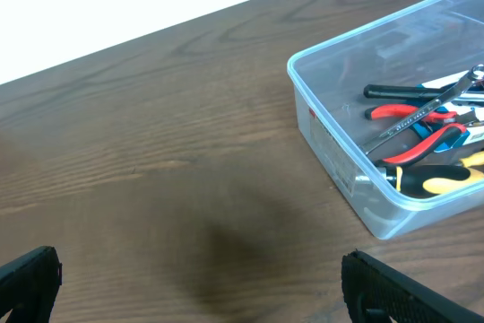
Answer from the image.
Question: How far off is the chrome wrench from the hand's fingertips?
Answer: Around 33.7 cm

